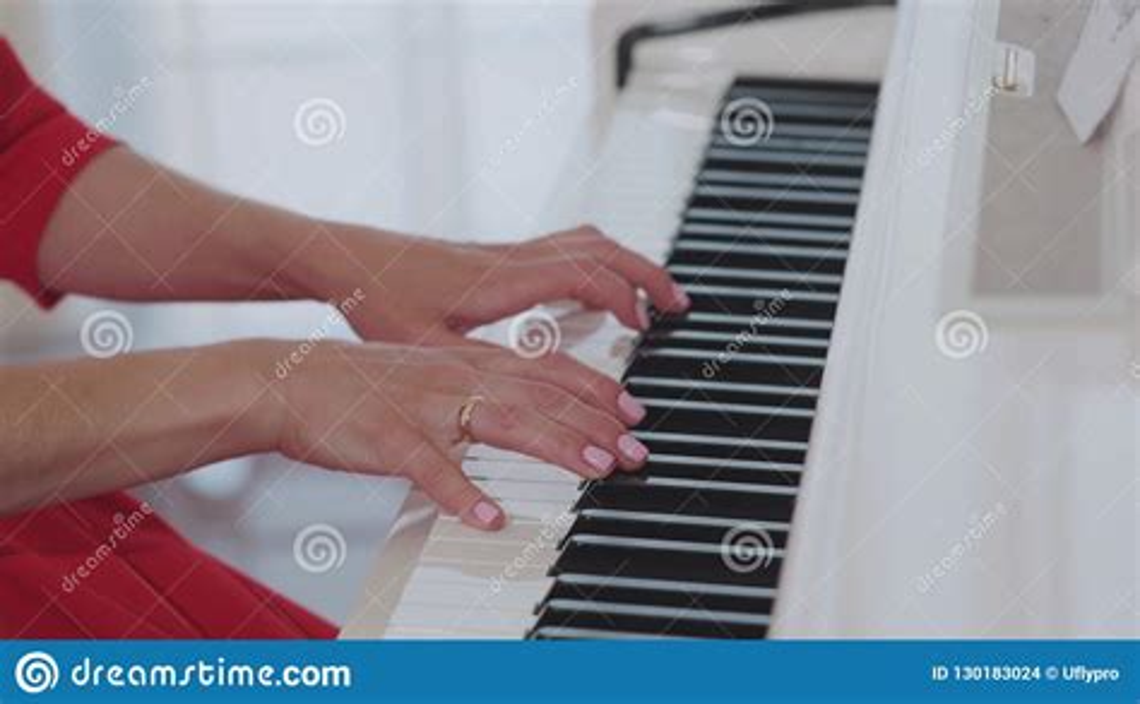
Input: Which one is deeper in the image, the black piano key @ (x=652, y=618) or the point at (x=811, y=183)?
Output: The more distant is the point at (x=811, y=183).
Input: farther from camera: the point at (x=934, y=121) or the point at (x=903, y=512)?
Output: The point at (x=934, y=121), I'd say.
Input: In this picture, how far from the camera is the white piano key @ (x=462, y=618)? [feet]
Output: About 4.2 feet.
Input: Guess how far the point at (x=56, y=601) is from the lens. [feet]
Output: Maybe 4.8 feet.
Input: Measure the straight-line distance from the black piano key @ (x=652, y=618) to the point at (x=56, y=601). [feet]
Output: 1.0 feet or so.
